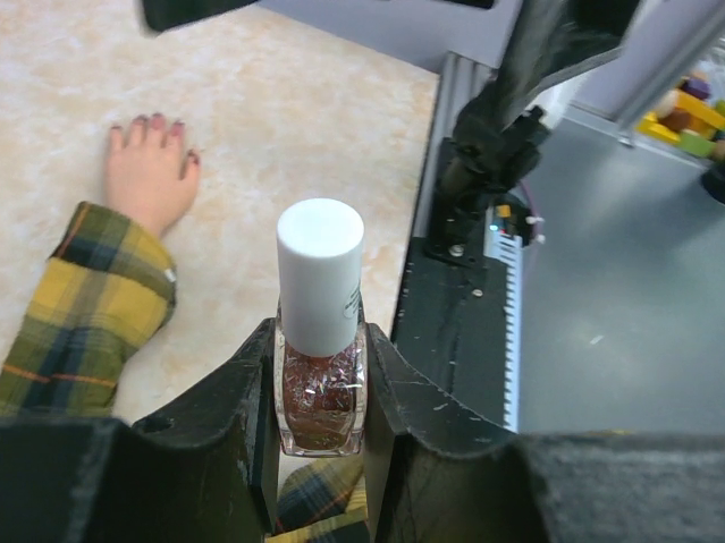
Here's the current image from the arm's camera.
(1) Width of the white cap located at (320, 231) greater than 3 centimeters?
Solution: No
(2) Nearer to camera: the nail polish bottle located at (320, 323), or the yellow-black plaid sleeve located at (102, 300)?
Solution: The nail polish bottle
